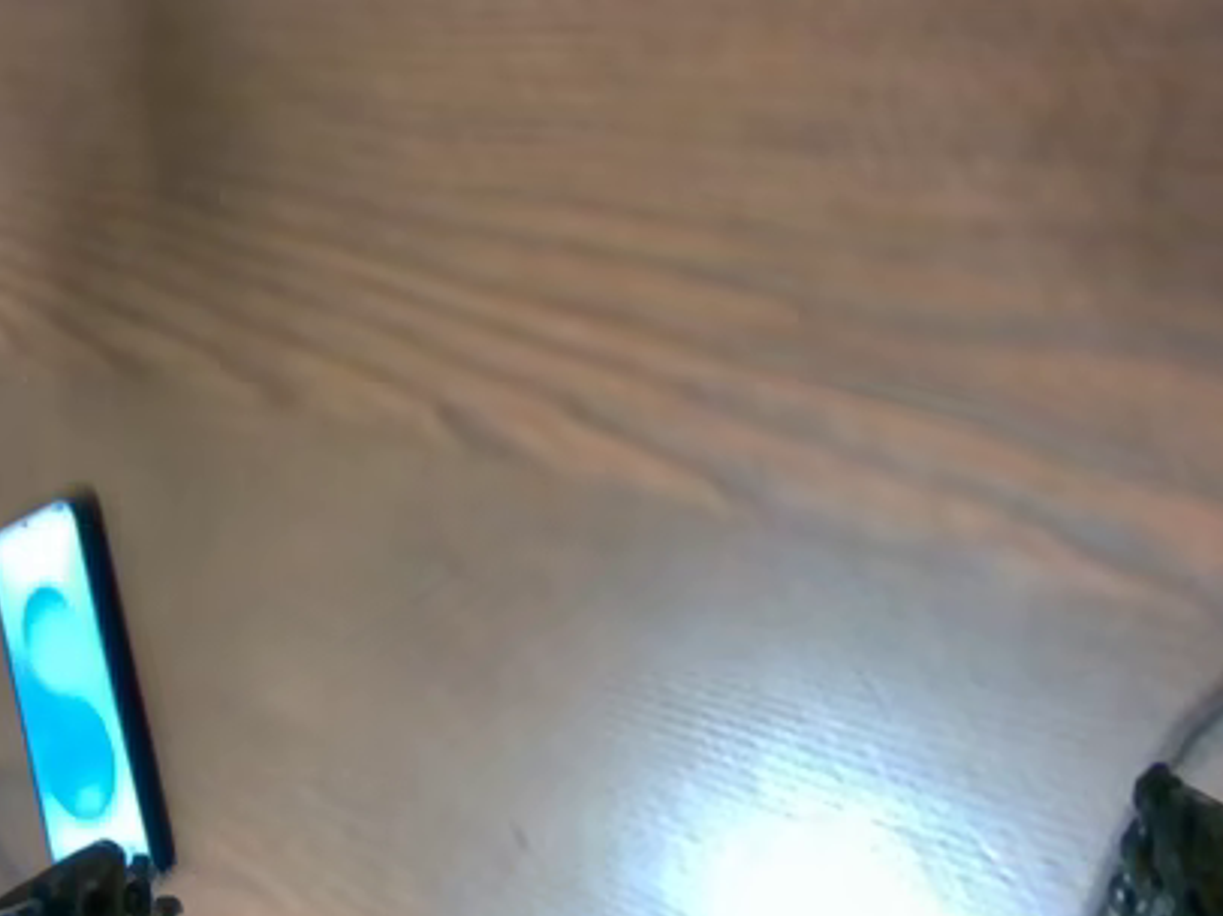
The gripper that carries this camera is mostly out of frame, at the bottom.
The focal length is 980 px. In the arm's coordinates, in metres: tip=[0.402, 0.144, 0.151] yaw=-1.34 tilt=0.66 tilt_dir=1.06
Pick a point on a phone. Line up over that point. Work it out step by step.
Phone: pixel (52, 583)
Going straight down, the gripper lands at: (930, 679)
Error right in the image ≈ -0.345 m
Error up in the image ≈ 0.013 m
Image right, in the arm's axes = (cos(yaw), sin(yaw)) = (cos(-1.34), sin(-1.34)) = (0.229, -0.973)
Image up, in the arm's axes = (-sin(yaw), cos(yaw)) = (0.973, 0.229)
Move = error right × image right + error up × image up = -0.345 × (0.229, -0.973) + 0.013 × (0.973, 0.229) = (-0.066, 0.339) m
Target = tip + move = (0.402, 0.144) + (-0.066, 0.339) = (0.336, 0.483) m
Length of the move = √((-0.066)² + 0.339²) = 0.345 m
Lined up before moving (within 0.02 m)? 0.345 ≥ 0.02, so no
